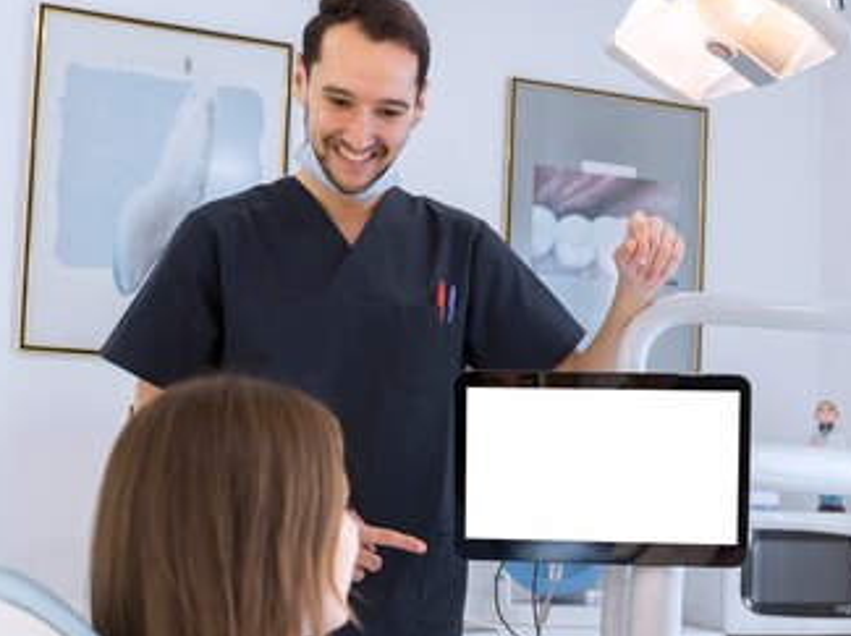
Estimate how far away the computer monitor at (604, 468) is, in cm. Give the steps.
Edges: (455, 466), (751, 472)
Actual size ≈ 27.1 cm
Size in the image = √((751 - 455)² + (472 - 466)²) = 296 px
Focal length ≈ 1390 px
Distance = focal length · actual size / size in the image = 1390 · 27.1 / 296 = 127.3 cm
